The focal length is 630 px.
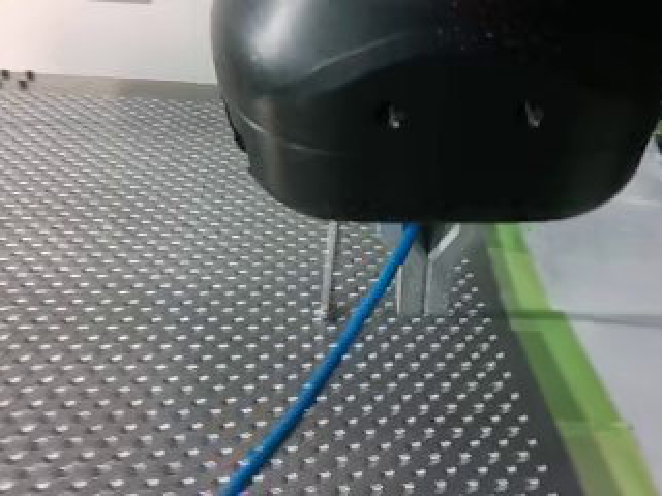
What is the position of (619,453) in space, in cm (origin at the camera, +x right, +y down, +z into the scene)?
(19.4, 13.9, 40.8)

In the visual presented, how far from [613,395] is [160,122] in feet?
1.87

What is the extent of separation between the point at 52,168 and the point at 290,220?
24.6 centimetres

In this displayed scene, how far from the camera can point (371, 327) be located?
493mm

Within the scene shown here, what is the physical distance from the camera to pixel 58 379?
42.9cm

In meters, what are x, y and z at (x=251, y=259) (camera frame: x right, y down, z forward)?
(-0.069, 0.010, 0.553)

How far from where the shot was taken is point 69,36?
1.07 metres

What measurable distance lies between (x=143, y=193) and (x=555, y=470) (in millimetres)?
445

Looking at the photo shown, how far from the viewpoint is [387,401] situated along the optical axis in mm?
431

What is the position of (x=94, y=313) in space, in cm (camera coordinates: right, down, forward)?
(-17.6, 4.9, 48.4)

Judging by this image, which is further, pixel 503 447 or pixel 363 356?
pixel 363 356

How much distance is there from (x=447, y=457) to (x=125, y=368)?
0.23 m

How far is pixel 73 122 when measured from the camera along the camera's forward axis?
2.411ft

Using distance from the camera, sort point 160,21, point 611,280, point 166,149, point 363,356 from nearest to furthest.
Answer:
1. point 363,356
2. point 611,280
3. point 166,149
4. point 160,21

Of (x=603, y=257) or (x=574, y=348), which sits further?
(x=603, y=257)

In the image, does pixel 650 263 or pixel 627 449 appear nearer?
pixel 627 449

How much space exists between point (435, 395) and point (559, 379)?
100 millimetres

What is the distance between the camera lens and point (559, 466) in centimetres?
39.6

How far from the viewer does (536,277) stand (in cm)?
56.2

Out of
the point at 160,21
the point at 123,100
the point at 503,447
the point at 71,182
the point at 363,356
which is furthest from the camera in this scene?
the point at 160,21

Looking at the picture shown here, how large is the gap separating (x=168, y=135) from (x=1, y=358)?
1.169 feet

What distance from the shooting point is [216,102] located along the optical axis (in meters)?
0.82

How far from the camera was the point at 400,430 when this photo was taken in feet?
1.35
